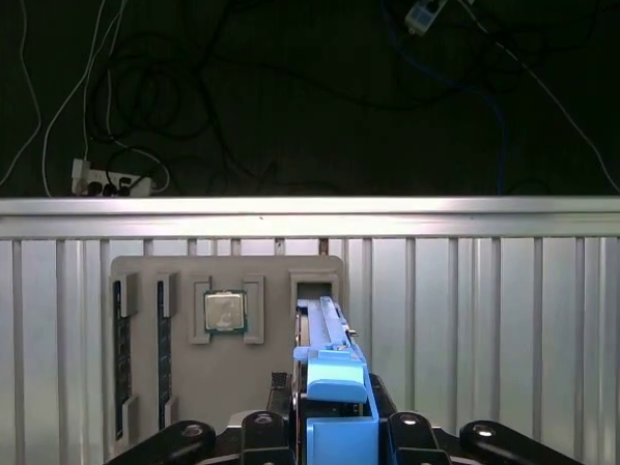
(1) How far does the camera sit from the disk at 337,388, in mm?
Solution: Around 126 millimetres.
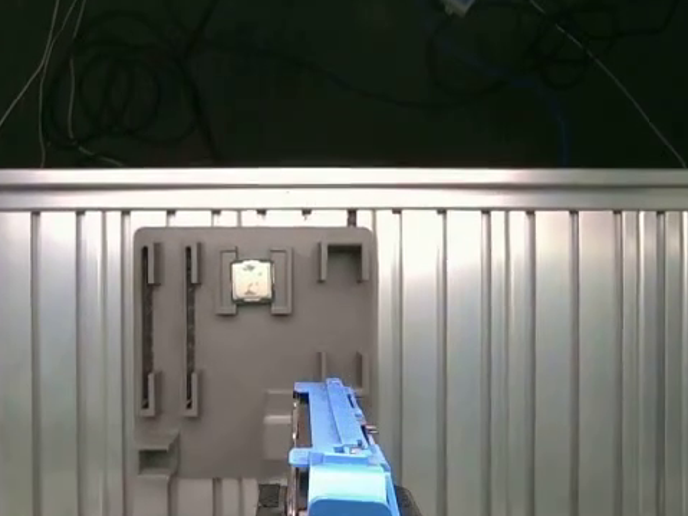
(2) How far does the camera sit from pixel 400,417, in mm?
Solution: Around 502 millimetres.
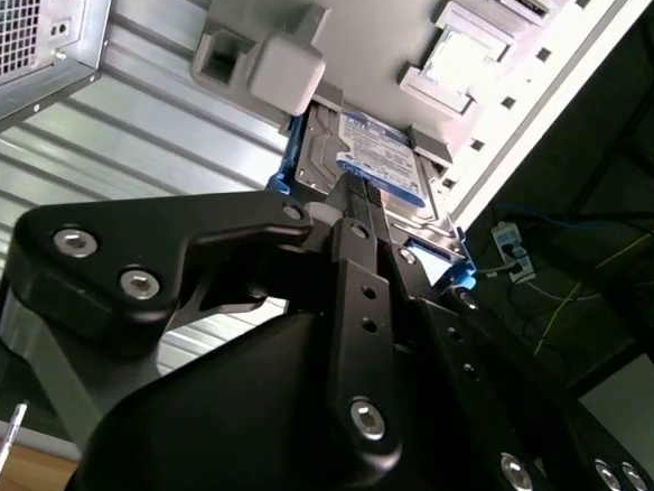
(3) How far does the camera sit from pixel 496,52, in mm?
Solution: Around 305 millimetres.
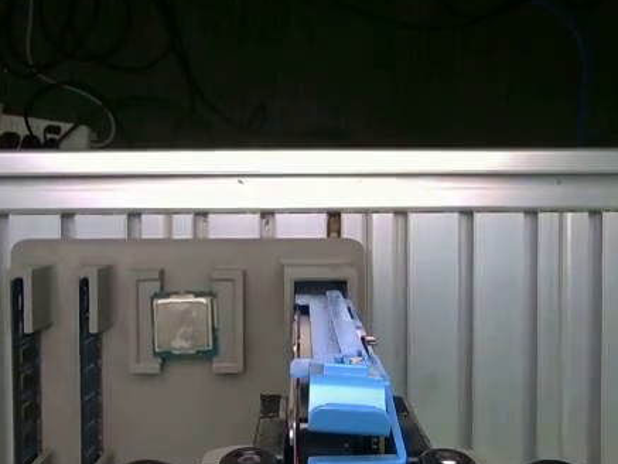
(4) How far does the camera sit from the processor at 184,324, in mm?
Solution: Around 319 millimetres.
